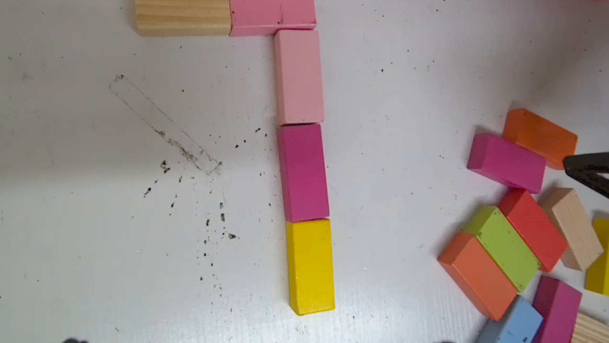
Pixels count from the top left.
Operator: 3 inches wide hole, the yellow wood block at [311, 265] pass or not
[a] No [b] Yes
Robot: b
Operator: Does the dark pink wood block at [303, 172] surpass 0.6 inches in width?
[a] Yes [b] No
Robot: a
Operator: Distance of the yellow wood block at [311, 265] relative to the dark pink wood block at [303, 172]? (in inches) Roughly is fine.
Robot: 2 inches
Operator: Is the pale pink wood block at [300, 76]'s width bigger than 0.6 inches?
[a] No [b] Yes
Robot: b
